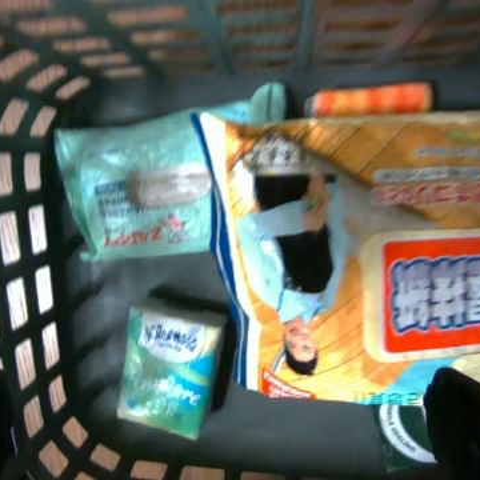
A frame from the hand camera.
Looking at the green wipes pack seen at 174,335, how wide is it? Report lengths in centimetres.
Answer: 5.2 cm
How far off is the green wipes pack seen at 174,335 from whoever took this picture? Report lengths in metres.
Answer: 0.238 m
